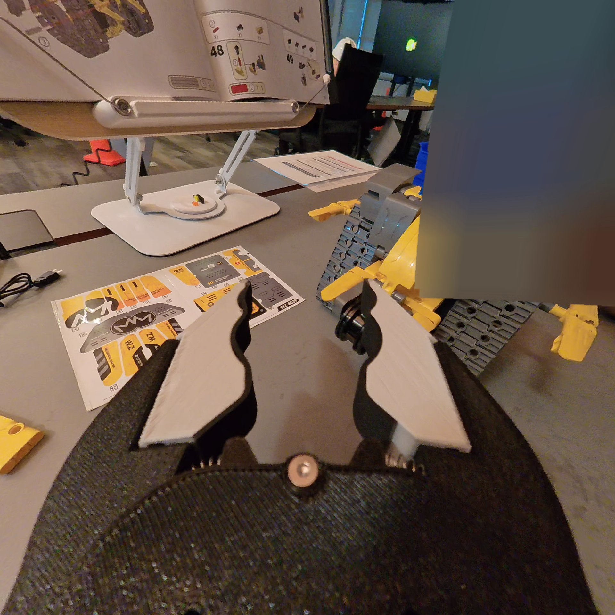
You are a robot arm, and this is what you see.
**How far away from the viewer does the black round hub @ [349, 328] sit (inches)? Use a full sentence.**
The z-distance from the camera to the black round hub @ [349, 328] is 6.5 in.

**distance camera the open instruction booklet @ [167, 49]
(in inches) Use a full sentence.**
Measured from the camera, the open instruction booklet @ [167, 49] is 8.4 in away.

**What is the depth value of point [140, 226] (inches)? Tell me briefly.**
The camera sees point [140, 226] at a depth of 13.1 in.

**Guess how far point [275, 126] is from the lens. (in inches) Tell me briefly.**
Point [275, 126] is at a depth of 12.4 in.

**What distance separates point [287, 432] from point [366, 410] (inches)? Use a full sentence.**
In the real scene, point [287, 432] and point [366, 410] are separated by 4.8 in, point to point.

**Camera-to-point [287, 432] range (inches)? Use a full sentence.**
The distance from the camera to point [287, 432] comes out to 6.9 in.

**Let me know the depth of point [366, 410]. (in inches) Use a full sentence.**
Seen from the camera, point [366, 410] lies at a depth of 2.8 in.

